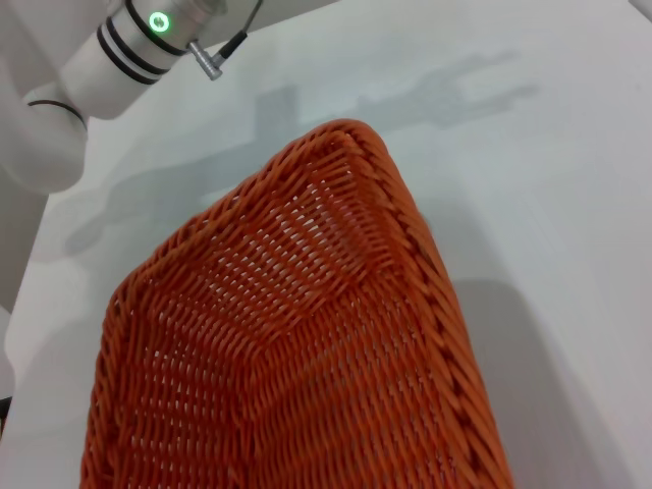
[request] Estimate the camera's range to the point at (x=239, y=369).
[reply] 439mm
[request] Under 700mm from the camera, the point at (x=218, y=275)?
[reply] yes
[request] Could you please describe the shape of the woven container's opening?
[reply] It looks roughly rectangular with rounded corners.
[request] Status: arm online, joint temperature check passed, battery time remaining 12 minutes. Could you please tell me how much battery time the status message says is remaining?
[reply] 12 minutes
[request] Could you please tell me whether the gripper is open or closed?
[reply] Can't tell; its fingers aren't visible.
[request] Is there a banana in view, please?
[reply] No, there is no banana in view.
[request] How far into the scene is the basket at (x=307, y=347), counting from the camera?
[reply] 433mm
